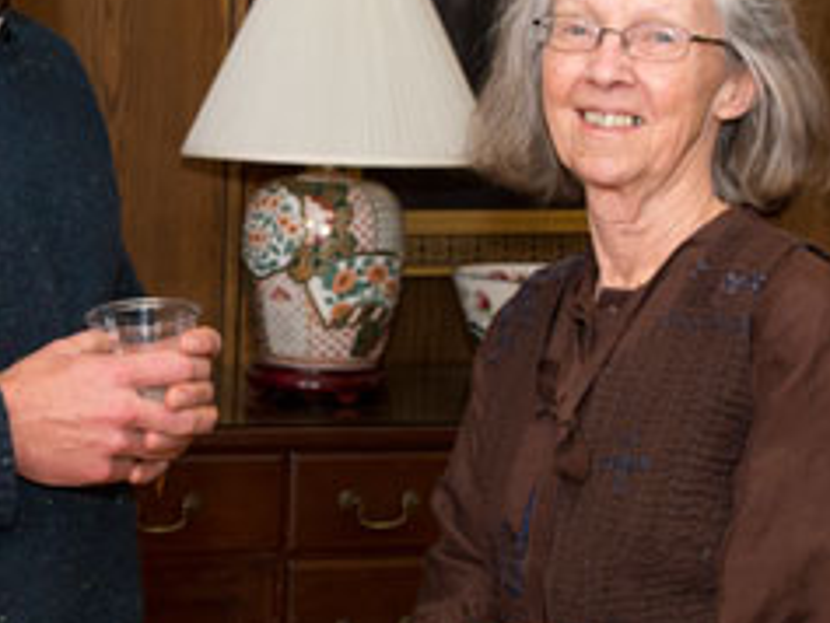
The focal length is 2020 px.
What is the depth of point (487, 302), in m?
3.625
